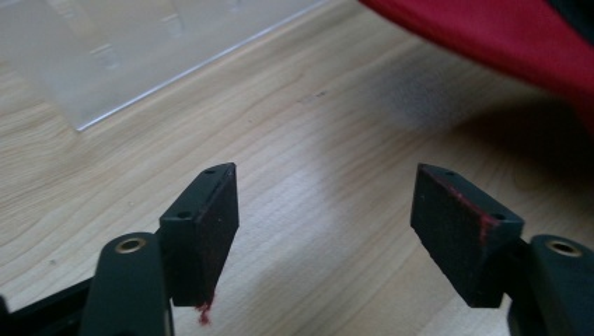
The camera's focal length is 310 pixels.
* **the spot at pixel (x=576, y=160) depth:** 229 mm
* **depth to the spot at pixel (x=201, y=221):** 73 mm
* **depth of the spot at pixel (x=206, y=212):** 77 mm
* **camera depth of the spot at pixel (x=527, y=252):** 70 mm
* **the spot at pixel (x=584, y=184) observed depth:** 219 mm
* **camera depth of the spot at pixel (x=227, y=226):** 94 mm
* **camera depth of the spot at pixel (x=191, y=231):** 71 mm
